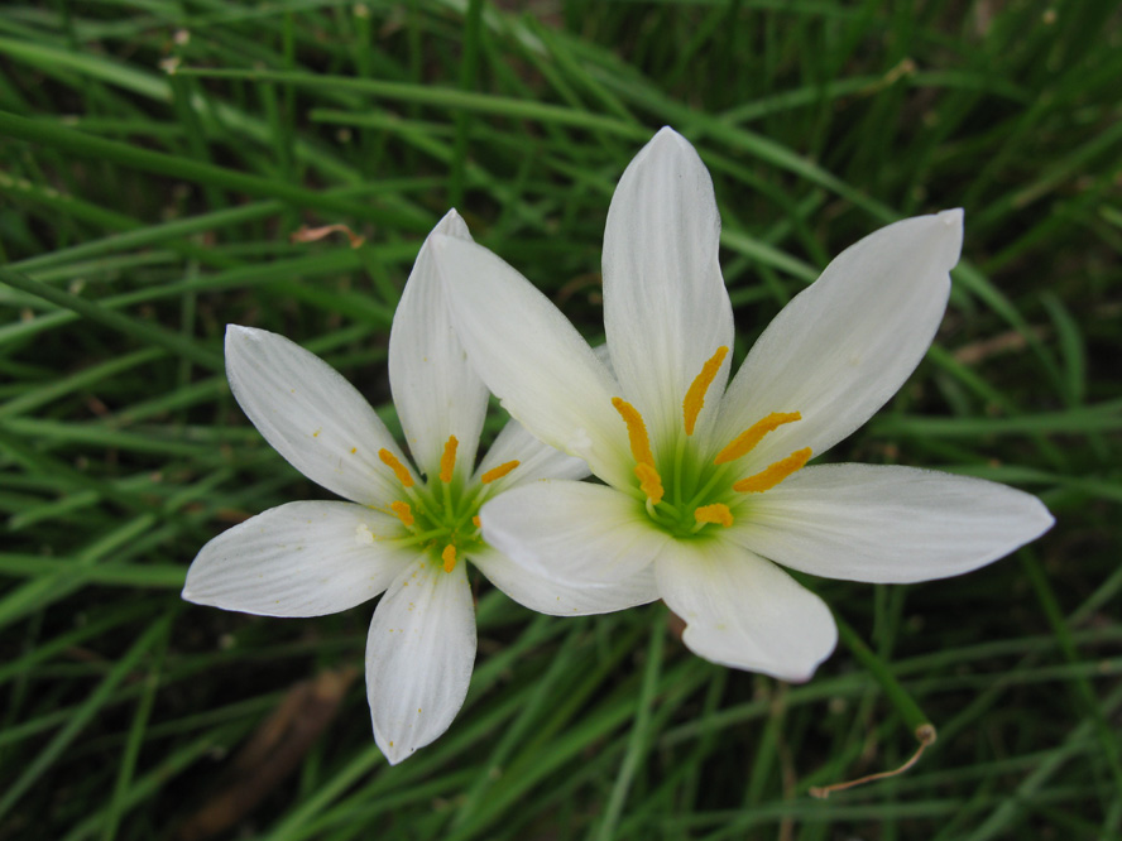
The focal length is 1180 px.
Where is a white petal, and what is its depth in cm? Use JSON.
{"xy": [888, 523], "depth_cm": 11.0}
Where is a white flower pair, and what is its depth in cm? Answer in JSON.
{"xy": [626, 432], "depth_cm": 12.0}
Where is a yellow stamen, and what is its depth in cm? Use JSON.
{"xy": [754, 436], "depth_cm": 11.7}
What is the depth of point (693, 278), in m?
0.116
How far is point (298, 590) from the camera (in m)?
0.116
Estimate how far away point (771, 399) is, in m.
0.119
